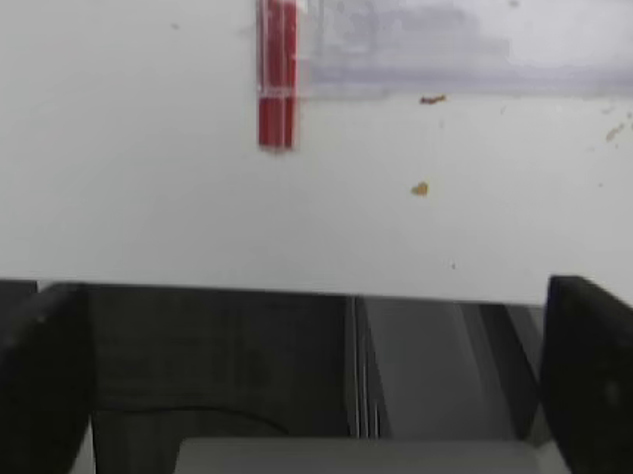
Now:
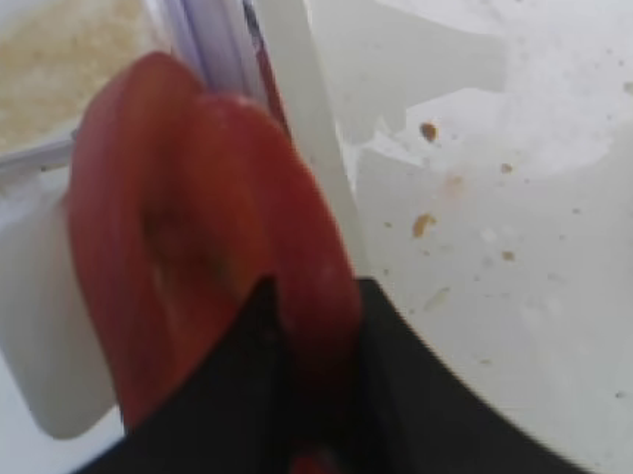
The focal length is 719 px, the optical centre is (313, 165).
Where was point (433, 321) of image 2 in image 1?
out of view
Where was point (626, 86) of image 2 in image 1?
out of view
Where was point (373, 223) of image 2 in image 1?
out of view
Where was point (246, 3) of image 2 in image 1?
out of view
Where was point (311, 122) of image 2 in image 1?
out of view
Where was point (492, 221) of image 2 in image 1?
out of view
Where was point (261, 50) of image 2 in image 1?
out of view
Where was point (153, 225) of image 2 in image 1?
out of view
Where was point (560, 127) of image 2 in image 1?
out of view
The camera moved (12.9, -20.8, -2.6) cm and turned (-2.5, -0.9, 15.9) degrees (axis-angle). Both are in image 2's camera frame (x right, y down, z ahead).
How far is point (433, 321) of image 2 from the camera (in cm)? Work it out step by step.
Match in image 1: out of view, so can't triangulate
Depth ≈ 18.2 cm
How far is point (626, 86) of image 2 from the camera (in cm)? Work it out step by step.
Match in image 1: out of view, so can't triangulate
Depth ≈ 15.9 cm
